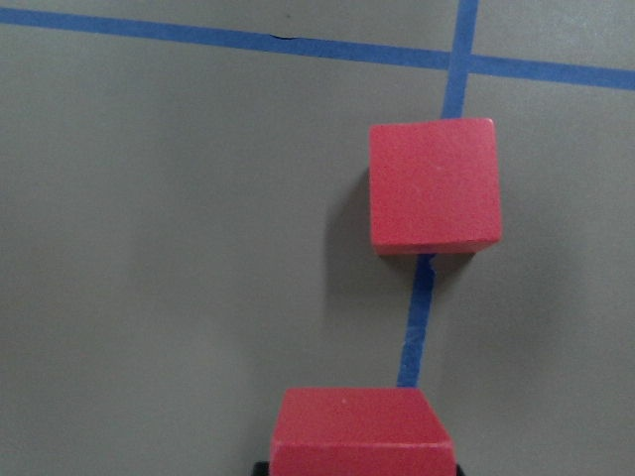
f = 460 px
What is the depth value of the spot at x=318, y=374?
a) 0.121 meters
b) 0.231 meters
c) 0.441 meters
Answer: b
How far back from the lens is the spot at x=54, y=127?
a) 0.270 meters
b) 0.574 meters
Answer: a
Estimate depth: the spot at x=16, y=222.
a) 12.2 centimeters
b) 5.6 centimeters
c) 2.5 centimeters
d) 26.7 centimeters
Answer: d
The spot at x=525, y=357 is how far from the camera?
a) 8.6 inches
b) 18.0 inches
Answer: a
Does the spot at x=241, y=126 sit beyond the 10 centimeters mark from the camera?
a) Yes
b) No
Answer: a
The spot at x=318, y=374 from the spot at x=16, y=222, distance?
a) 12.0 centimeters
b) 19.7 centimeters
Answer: b
